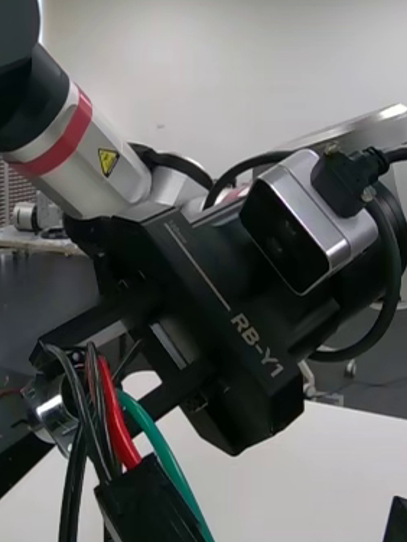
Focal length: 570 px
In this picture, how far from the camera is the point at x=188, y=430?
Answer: The depth is 98.9cm.
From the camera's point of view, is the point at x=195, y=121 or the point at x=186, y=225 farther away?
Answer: The point at x=195, y=121 lies farther out.
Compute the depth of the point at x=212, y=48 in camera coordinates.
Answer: Looks like 452.7cm.
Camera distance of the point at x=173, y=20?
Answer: It's roughly 455.8cm from the lens.
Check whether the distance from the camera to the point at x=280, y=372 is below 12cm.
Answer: No
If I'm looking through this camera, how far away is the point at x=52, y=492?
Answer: Looks like 79.8cm.
